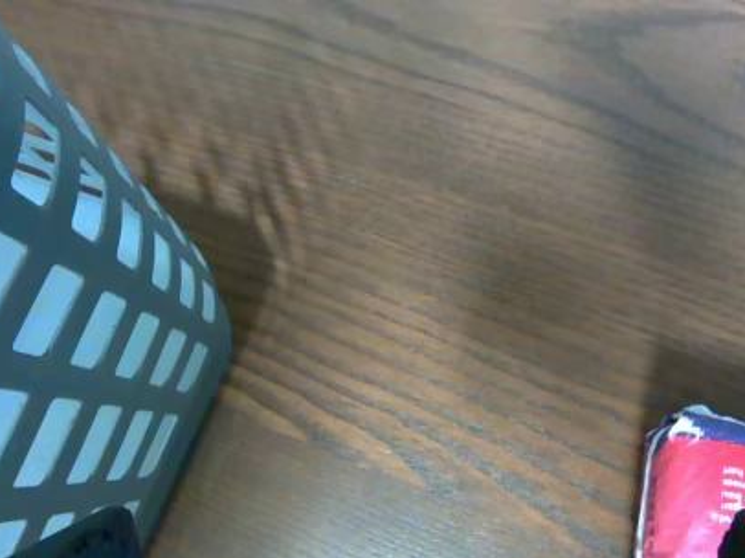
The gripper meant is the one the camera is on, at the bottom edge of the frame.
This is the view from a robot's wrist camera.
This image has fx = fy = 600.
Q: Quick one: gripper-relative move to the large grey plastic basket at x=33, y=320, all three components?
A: Left: 9.9 centimeters, up: 0.9 centimeters and forward: 6.5 centimeters.
